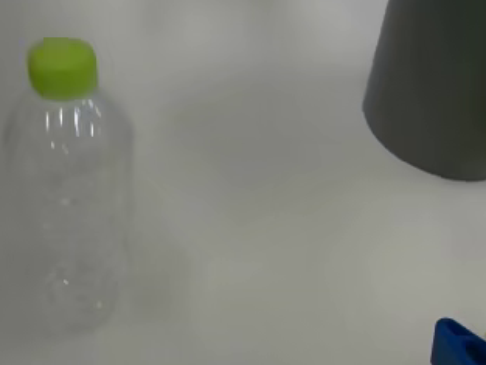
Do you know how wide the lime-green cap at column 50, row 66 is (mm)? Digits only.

30

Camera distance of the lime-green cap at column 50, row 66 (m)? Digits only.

0.273

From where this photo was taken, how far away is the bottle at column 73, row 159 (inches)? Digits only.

11.7

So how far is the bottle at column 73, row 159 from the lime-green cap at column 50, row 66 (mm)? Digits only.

48

